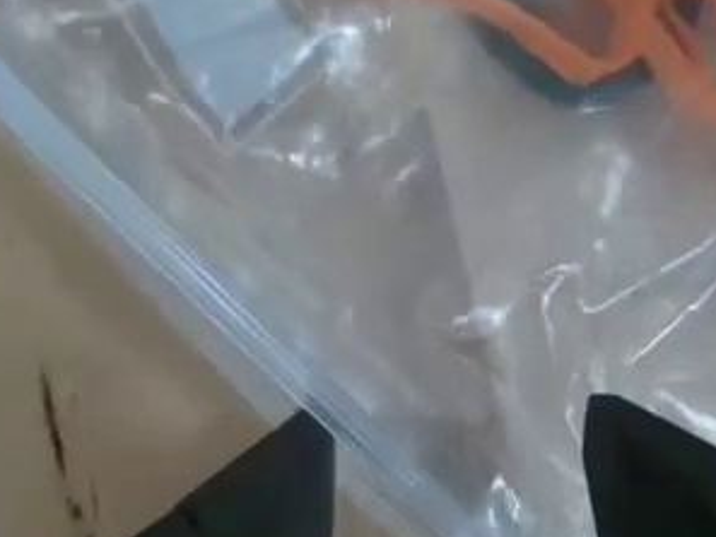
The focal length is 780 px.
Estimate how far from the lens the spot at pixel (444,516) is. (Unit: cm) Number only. 13.7
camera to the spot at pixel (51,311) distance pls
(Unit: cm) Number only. 12.1
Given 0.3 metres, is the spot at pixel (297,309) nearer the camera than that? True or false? True.
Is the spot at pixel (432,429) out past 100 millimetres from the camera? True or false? True.
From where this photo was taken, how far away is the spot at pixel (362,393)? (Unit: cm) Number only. 13.6
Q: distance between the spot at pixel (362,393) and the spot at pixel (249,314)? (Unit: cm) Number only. 2.4
